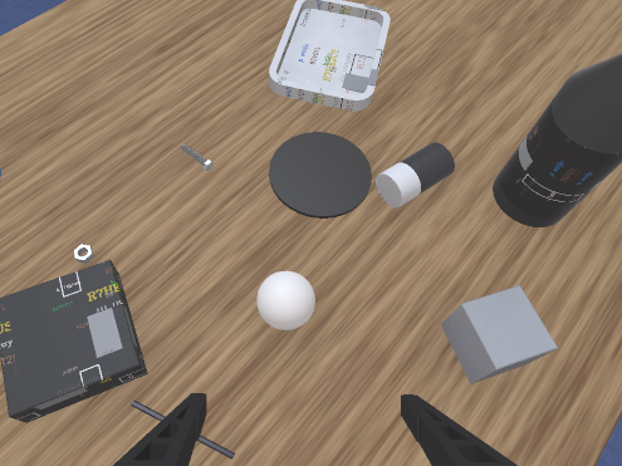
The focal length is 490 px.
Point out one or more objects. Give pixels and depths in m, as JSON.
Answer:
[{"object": "box", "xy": [65, 342], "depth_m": 0.322}, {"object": "ball", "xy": [285, 300], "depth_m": 0.338}, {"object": "bolt", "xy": [197, 157], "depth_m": 0.430}, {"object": "block", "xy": [496, 334], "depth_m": 0.336}, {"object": "coaster", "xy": [319, 175], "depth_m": 0.436}, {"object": "battery", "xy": [415, 175], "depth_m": 0.411}]

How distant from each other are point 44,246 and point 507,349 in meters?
0.354

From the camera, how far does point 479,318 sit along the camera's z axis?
340 mm

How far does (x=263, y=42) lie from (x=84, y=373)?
37.6 cm

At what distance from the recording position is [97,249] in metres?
0.386

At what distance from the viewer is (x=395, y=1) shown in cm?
56.9

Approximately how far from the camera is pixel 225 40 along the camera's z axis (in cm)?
51.5

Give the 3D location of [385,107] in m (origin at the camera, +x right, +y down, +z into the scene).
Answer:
(0.073, -0.125, 0.488)

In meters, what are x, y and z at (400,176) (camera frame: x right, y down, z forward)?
(0.073, -0.047, 0.407)

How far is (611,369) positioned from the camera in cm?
38.1

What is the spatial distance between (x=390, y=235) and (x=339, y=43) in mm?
235

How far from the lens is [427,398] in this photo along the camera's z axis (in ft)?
1.172

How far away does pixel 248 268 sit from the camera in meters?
0.391

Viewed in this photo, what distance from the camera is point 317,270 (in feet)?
1.300

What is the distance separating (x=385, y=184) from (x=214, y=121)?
0.175 meters
